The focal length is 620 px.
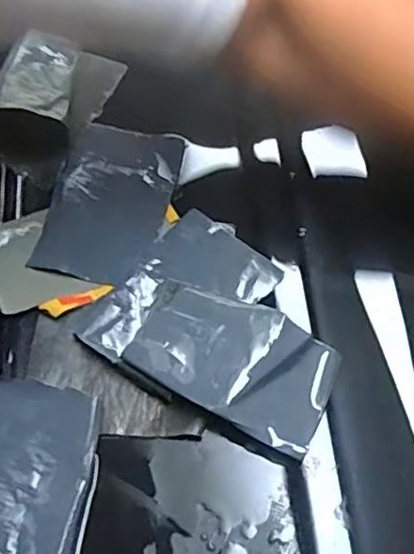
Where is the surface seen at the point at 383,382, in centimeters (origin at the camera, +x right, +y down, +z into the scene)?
(10.4, 6.2, 36.1)

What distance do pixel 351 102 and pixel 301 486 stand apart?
210 mm

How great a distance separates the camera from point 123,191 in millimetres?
420

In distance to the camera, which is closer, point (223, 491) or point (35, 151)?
point (223, 491)

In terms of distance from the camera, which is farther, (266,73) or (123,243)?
(123,243)

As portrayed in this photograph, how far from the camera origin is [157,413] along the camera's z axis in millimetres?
353

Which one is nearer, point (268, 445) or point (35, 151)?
point (268, 445)

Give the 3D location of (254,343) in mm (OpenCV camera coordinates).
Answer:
(26, 37, 341)

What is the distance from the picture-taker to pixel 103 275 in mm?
390

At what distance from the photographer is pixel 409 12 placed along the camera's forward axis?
0.307 m

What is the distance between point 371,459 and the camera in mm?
342

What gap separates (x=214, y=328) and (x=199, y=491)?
0.089 m

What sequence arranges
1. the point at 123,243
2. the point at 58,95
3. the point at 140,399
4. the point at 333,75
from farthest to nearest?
1. the point at 58,95
2. the point at 123,243
3. the point at 140,399
4. the point at 333,75

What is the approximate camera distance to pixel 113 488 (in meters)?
0.335

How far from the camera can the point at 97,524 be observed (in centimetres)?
32.7

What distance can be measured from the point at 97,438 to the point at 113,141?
0.205 m

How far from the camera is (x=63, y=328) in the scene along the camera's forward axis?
0.377 metres

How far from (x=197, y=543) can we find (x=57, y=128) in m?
0.277

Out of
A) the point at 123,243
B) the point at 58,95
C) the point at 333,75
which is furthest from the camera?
the point at 58,95

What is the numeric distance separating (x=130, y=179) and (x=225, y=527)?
229 mm

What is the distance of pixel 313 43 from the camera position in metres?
0.317

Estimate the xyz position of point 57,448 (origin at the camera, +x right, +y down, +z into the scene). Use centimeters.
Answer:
(-8.0, 9.2, 34.0)

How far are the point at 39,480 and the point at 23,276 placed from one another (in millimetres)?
122
